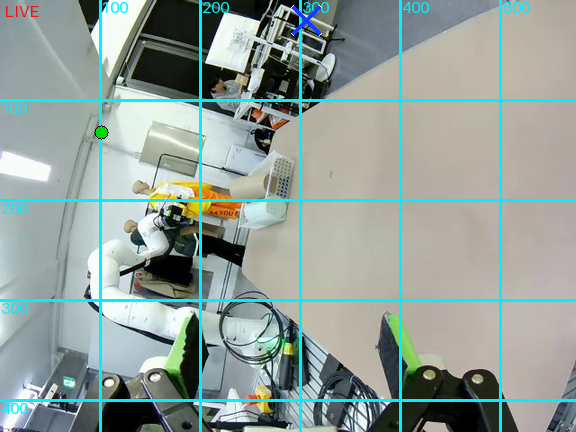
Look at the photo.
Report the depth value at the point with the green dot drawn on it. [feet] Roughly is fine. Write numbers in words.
twelve feet
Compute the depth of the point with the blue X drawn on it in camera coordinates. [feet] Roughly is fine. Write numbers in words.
eleven feet
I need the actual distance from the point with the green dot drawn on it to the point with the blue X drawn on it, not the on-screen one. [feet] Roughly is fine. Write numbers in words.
ten feet
